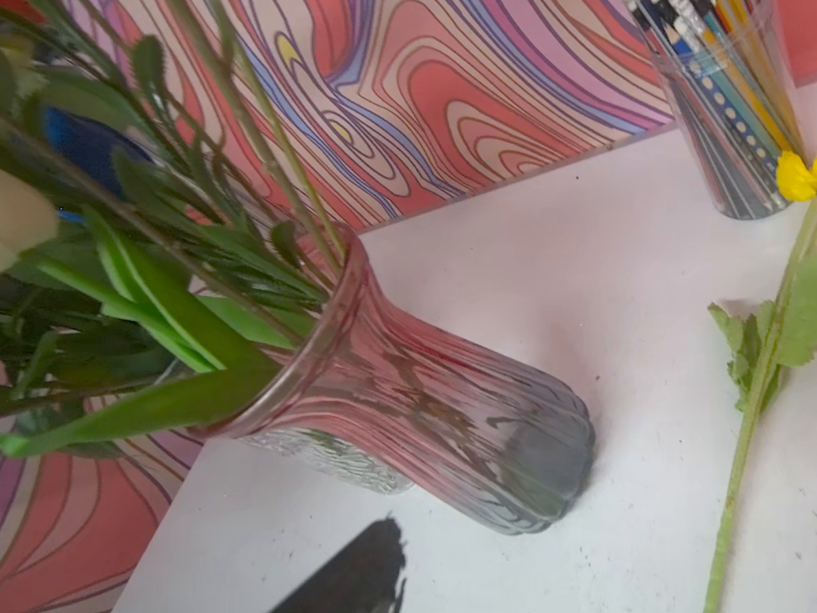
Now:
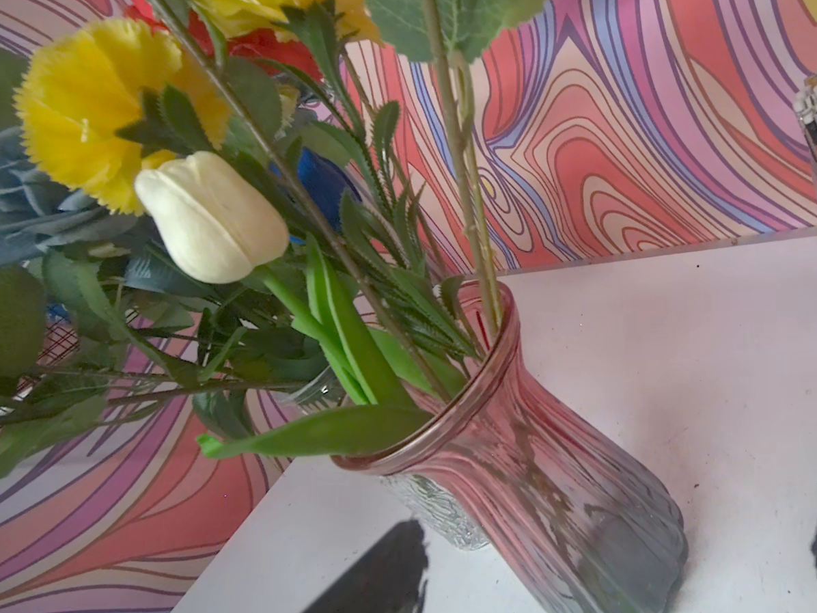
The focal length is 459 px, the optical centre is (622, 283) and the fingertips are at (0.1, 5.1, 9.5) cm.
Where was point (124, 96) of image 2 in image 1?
out of view
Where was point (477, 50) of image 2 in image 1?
out of view
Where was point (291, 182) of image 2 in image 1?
[41, 151]
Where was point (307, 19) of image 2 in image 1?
out of view
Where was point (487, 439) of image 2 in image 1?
[361, 377]
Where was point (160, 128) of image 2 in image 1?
out of view
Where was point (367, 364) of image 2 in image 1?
[204, 333]
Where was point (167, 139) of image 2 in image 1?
out of view
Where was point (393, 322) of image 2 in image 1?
[225, 284]
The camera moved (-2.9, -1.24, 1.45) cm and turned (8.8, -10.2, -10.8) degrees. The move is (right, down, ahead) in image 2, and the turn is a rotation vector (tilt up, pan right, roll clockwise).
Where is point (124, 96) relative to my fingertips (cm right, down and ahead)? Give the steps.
In image 1: out of view, so can't triangulate
Depth ≈ 17.7 cm
Right of the camera ≈ -19.3 cm
Down from the camera ≈ -6.7 cm
From the fingertips = (right, down, depth) − fingertips = (-19.3, -6.7, 17.7) − (0.1, 5.1, 9.5) = (-19.4, -11.8, 8.2) cm
Between the fingers? no
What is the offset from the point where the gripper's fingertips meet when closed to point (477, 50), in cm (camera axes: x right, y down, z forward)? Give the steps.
In image 1: out of view, so can't triangulate
Depth ≈ 12.6 cm
Right of the camera ≈ -4.0 cm
Down from the camera ≈ -6.0 cm
From the fingertips = (right, down, depth) − fingertips = (-4.0, -6.0, 12.6) − (0.1, 5.1, 9.5) = (-4.1, -11.1, 3.1) cm
Between the fingers? no
